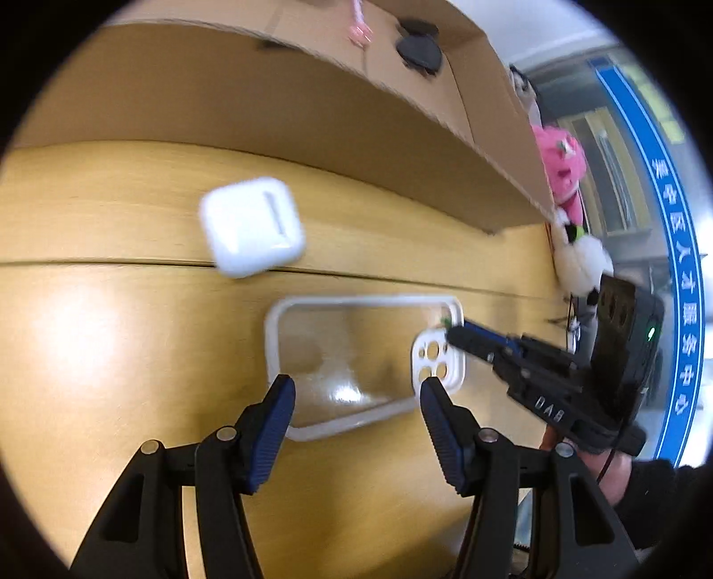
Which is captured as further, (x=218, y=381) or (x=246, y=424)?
(x=218, y=381)

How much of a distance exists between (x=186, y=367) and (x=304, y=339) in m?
0.065

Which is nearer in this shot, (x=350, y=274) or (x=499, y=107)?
(x=350, y=274)

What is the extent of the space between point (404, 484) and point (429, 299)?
155mm

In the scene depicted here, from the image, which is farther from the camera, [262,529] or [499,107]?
[499,107]

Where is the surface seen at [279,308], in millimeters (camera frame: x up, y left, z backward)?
(-3, 41, -141)

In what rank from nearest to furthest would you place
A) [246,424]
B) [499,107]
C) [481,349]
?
1. [246,424]
2. [481,349]
3. [499,107]

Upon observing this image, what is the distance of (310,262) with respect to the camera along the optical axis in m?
0.152

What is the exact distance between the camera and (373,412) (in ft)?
0.568

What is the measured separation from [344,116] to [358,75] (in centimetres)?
2.8

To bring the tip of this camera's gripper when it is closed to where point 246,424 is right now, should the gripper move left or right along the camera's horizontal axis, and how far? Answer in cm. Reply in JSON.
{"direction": "left", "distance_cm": 3.5}

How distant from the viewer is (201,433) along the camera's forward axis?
11.1 centimetres

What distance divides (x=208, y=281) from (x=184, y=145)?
0.078 metres

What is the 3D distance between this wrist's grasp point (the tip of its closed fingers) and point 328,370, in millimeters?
31

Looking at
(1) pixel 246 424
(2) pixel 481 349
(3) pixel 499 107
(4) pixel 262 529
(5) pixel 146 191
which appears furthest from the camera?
(3) pixel 499 107

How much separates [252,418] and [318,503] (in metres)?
0.115

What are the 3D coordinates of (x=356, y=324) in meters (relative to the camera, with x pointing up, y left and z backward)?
(-0.013, 0.001, -0.168)

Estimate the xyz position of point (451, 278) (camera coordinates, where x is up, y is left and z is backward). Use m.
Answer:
(0.022, -0.081, -0.229)

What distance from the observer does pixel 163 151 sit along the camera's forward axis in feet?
0.333

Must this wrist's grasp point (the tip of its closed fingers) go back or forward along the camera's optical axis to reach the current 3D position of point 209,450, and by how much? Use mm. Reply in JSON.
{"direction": "back", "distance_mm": 70}

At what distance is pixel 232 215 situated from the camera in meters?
0.111

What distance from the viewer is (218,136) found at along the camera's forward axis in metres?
0.109

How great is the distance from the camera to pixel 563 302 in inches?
20.09

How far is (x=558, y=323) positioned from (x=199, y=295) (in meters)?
0.622

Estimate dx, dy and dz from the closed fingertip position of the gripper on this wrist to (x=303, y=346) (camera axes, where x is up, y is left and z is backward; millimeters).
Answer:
(11, 30, -17)

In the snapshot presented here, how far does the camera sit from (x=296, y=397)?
0.143m

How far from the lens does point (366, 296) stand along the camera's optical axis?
173 millimetres
